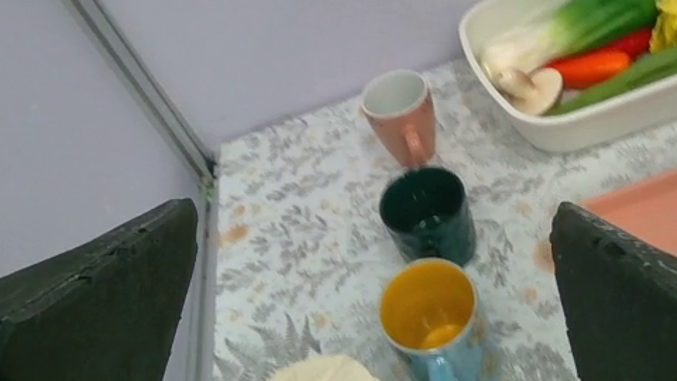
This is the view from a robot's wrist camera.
Across, is the small pink mug bigger than 40mm? Return a boolean.
True

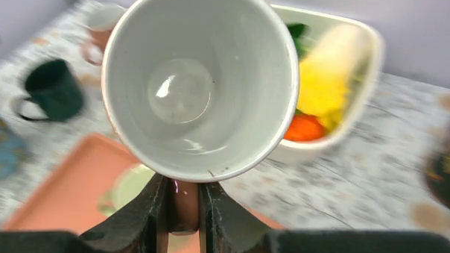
Across, is the dark mug at (x=60, y=83) bigger than 120mm? Return a boolean.
False

